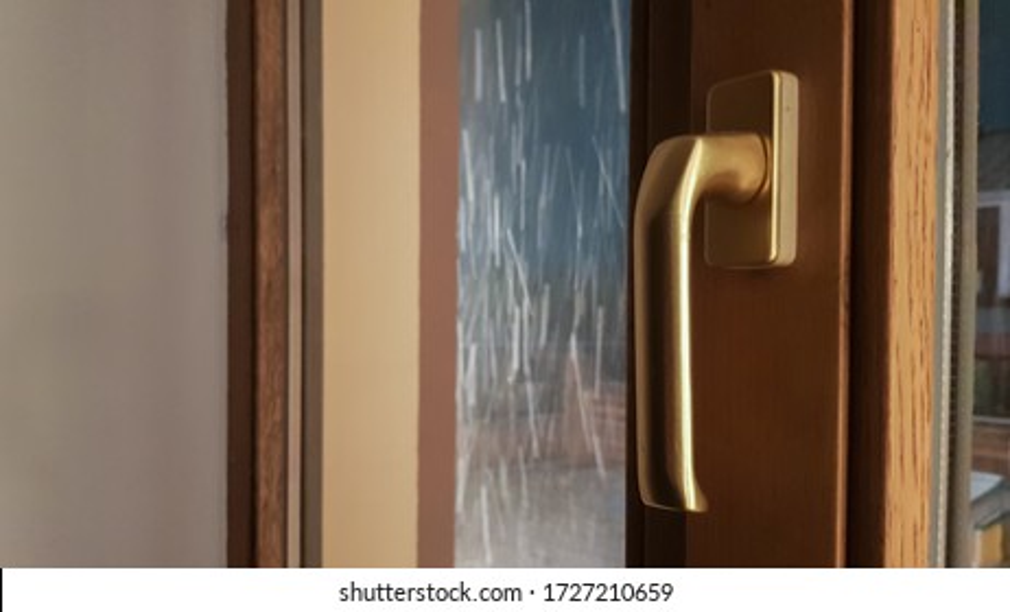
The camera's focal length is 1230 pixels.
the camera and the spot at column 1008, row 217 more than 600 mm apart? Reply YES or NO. NO
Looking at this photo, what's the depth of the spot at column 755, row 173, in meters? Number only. 0.408
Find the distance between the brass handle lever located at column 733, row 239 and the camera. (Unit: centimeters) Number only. 42.0
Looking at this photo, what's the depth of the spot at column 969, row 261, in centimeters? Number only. 43.3
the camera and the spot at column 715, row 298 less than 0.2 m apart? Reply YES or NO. NO
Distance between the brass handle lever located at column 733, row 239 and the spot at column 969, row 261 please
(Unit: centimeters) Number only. 8.7
